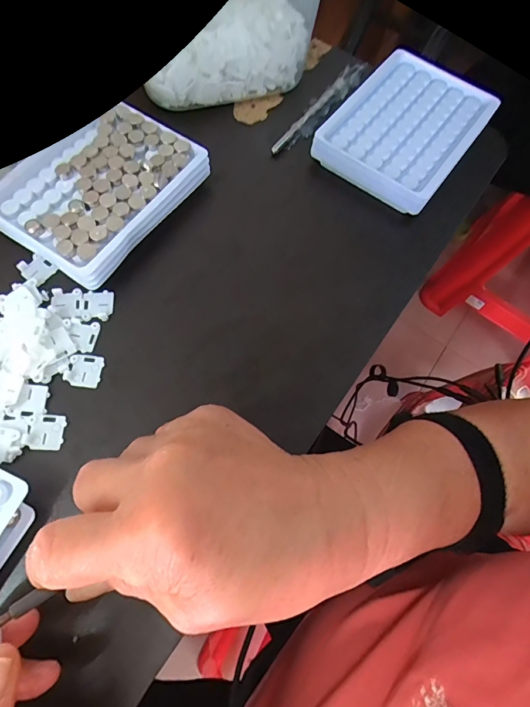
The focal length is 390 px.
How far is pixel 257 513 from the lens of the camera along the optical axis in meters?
0.15

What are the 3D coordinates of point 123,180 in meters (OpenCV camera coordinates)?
(-0.098, -0.119, 0.272)

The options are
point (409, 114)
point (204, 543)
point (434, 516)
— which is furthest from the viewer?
point (409, 114)

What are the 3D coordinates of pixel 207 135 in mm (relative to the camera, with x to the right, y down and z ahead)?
(-49, -185, 334)

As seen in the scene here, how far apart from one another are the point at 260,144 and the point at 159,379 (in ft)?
0.71

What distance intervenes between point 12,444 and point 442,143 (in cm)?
35.7

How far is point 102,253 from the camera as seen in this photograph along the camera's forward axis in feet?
0.84

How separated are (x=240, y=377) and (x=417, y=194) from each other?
0.18 m

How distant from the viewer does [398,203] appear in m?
0.29

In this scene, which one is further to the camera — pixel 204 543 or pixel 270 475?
pixel 270 475

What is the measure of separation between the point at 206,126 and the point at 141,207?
4.80 inches

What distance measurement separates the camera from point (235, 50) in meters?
0.30

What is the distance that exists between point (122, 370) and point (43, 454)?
6.5 centimetres

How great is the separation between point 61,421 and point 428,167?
30.7cm

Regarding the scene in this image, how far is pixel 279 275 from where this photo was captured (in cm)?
27.5

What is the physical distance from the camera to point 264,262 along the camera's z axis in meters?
0.28

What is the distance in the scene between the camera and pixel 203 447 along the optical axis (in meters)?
0.15

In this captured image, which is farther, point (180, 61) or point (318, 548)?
point (180, 61)

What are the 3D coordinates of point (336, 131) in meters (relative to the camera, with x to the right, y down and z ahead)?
(0.055, -0.172, 0.305)

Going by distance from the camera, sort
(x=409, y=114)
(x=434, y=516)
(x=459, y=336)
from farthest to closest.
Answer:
(x=459, y=336)
(x=409, y=114)
(x=434, y=516)

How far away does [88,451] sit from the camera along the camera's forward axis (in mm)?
233

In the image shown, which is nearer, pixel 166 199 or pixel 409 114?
pixel 166 199

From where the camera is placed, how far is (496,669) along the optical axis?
172 mm
